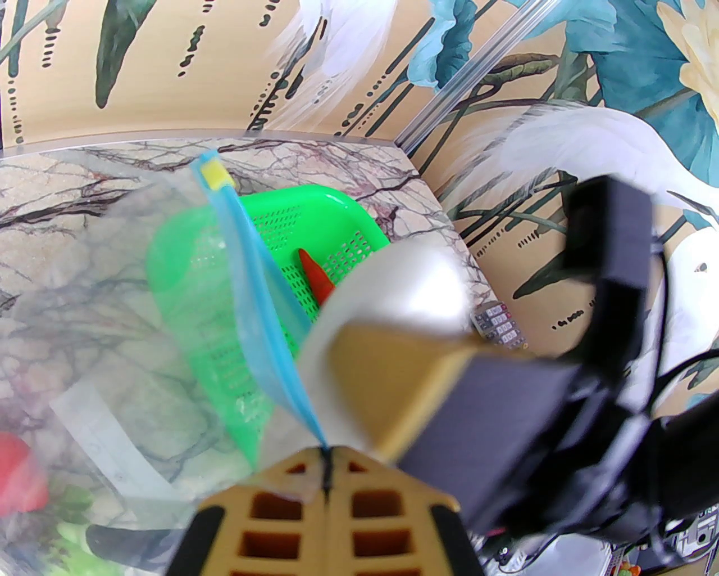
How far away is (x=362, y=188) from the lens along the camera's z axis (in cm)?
63.7

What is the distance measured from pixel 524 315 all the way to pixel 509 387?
2.425 feet

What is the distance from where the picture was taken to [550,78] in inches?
22.26

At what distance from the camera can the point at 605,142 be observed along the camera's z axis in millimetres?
518

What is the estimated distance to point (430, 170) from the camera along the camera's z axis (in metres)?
0.84

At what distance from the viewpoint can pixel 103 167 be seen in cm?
38.4

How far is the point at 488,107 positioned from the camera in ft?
2.26

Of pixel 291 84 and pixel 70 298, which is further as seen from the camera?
pixel 291 84

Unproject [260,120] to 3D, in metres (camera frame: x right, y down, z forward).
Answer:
(-0.109, -0.259, 0.578)

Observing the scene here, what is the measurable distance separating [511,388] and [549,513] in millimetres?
45

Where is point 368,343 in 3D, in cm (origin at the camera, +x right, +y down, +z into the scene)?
(1.2, 1.9, 10.9)

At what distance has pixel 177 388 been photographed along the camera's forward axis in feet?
1.04

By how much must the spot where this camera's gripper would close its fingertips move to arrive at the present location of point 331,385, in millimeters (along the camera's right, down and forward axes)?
(7, -13, 20)

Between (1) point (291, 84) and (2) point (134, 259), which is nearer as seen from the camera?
(2) point (134, 259)

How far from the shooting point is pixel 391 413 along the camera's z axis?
9.5 centimetres

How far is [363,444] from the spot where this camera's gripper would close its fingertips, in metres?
0.02

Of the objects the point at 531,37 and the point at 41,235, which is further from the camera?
the point at 531,37

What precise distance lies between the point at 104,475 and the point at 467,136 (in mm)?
858

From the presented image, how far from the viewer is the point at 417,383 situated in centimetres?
9.3

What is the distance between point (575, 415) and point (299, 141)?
603 millimetres

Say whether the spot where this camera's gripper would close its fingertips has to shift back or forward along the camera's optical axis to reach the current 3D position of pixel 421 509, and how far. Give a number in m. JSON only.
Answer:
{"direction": "back", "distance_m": 0.032}

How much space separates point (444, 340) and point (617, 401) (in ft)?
0.24

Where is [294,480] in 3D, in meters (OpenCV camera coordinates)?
(-0.007, 0.044, 0.072)

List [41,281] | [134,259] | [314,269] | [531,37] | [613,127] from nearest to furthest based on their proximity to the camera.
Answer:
[41,281]
[134,259]
[314,269]
[613,127]
[531,37]

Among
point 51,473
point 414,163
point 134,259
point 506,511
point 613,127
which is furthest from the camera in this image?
point 414,163

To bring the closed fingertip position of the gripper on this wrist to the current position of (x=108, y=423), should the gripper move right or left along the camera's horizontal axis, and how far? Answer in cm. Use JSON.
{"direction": "left", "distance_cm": 18.5}

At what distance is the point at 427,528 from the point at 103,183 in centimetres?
45.4
